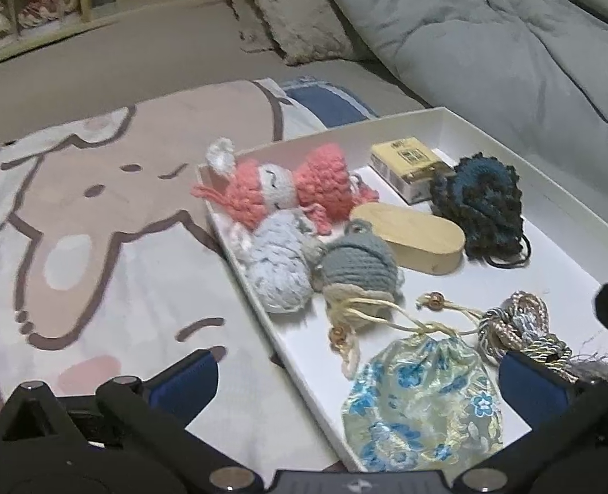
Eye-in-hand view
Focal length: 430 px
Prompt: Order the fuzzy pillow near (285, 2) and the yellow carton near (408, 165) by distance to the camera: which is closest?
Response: the yellow carton

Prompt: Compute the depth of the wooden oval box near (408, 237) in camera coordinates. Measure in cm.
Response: 30.5 cm

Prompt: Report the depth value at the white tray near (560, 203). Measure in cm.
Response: 31.5 cm

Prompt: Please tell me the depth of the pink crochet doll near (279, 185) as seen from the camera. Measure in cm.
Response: 31.9 cm

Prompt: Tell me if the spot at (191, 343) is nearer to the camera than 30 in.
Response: yep

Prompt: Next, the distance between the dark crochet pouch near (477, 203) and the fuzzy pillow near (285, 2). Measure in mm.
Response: 573 mm

